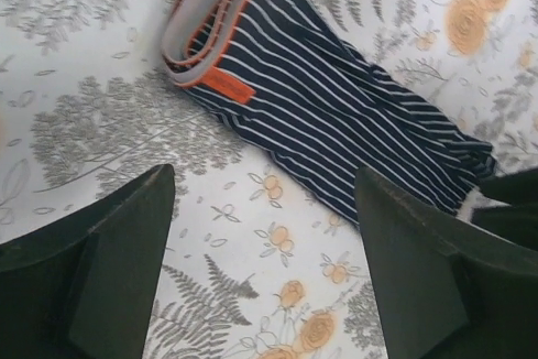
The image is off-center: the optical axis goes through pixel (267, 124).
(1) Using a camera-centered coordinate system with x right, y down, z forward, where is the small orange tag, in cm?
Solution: -2.5, -2.2, 21.2
